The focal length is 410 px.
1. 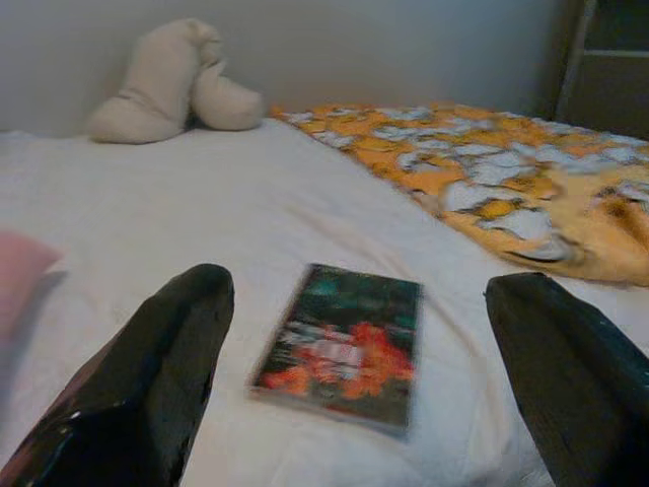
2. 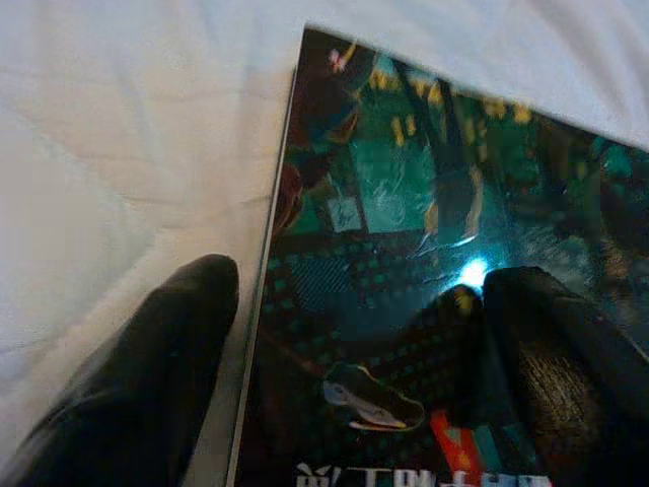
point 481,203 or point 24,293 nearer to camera Closer: point 24,293
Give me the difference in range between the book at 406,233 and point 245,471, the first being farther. It's 1.1 inches deeper.
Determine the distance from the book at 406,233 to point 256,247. I'd say 1.6 inches.
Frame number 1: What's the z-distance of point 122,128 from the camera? Looks like 40.4 inches.
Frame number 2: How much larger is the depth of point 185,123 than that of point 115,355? Point 185,123 sits 2.1 inches further back.
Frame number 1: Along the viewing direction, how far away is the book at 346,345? Looks like 15.9 inches.
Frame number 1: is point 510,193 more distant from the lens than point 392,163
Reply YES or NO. NO
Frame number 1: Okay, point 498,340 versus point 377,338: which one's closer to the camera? I'd say point 498,340.
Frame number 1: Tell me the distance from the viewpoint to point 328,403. About 13.7 inches from the camera.
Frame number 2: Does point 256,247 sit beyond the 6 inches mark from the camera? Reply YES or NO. NO
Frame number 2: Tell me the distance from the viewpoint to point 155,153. Its depth is about 4.3 inches.
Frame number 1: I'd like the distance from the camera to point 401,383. 14.6 inches from the camera.
